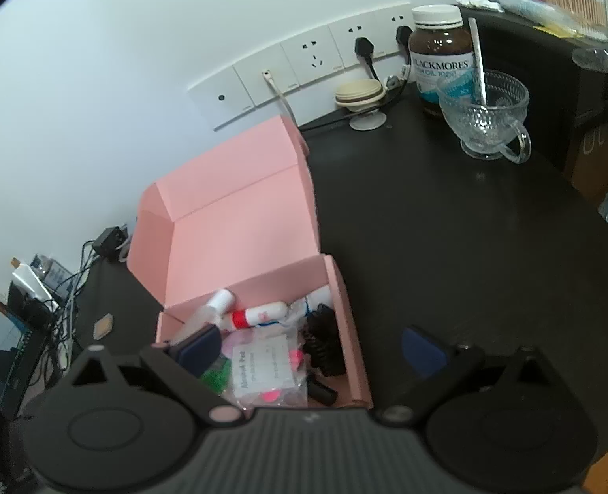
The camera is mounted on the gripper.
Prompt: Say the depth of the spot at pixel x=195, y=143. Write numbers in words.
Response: Four hundred eighty-six millimetres.

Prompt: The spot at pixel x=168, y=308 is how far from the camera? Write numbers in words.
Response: Two hundred fifty-nine millimetres.

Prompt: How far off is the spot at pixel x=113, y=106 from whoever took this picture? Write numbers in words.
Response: Three hundred ninety-one millimetres.

